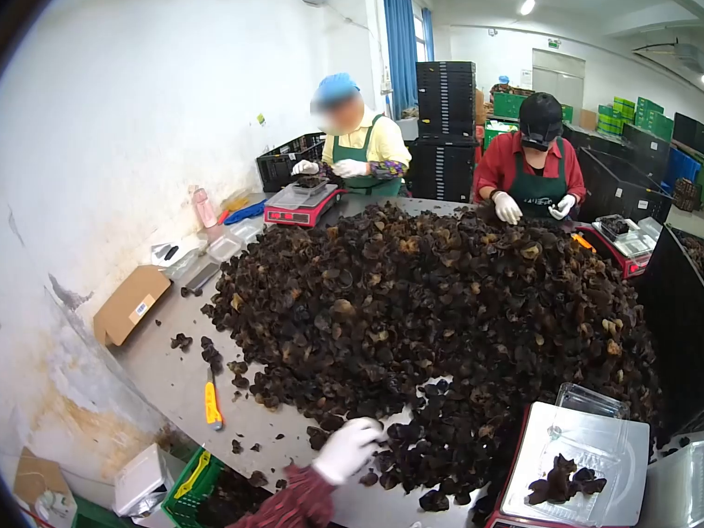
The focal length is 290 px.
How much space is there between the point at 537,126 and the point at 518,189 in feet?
1.135

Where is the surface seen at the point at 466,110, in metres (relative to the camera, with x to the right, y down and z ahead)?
(1.153, -1.645, 2.513)

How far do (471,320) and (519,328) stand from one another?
0.380 feet

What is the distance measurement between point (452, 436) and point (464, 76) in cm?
305.6

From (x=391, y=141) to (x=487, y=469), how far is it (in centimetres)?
141.2

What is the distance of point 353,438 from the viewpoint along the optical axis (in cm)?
37.4

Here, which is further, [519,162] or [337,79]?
[337,79]

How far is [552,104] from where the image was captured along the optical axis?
738 mm

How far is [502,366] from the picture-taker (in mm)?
535

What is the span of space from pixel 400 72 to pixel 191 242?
3892mm

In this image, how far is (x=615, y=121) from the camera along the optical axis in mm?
3322

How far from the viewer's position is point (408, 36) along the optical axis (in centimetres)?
337.2

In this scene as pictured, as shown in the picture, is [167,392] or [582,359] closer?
[582,359]

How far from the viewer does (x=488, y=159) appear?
1092 mm

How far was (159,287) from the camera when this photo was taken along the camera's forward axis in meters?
1.005

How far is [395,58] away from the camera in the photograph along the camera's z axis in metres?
3.387

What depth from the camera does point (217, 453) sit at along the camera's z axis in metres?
0.511

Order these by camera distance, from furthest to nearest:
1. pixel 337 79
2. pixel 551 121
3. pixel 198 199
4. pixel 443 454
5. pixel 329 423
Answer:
pixel 198 199, pixel 337 79, pixel 551 121, pixel 329 423, pixel 443 454

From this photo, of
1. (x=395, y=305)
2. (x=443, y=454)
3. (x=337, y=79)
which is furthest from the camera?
(x=337, y=79)

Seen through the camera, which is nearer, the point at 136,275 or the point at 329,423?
the point at 329,423

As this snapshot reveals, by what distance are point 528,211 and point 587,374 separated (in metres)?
0.860

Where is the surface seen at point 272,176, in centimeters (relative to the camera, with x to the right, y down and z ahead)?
(-54.0, -57.7, 179.0)

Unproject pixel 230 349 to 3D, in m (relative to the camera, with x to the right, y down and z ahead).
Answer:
(-0.365, 0.245, 0.761)
